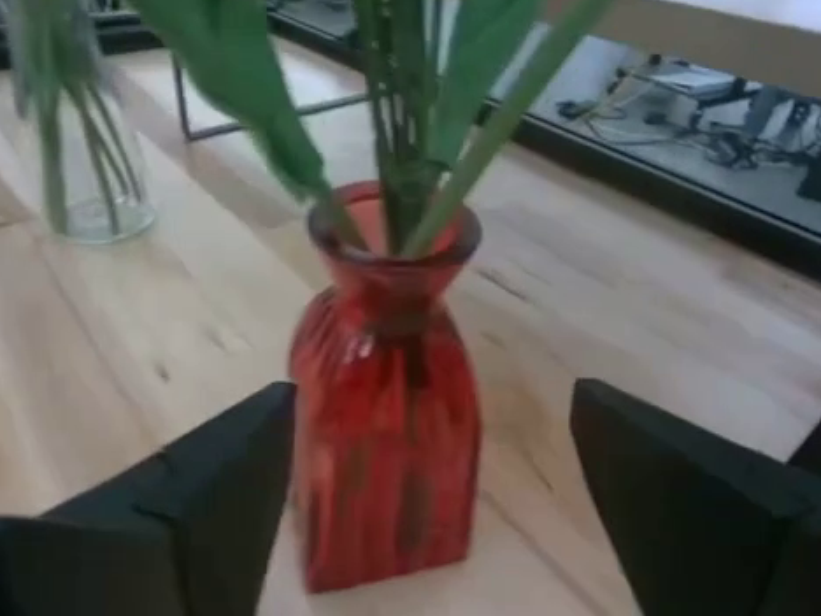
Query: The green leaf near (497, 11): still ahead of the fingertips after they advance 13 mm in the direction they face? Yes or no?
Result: yes
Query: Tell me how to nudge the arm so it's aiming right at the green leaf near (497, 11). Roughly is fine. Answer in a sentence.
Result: In the plane normal to the approach direction, the tool must move to align with the green leaf near (497, 11) by 12 mm right and 70 mm up.
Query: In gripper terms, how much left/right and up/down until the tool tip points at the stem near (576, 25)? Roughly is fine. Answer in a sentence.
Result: Lining the jaws up with the stem near (576, 25) requires a translation of 16 mm right and 64 mm up.
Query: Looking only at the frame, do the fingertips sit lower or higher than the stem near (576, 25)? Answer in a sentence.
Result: In the frame, the fingertips appear lower than the stem near (576, 25).
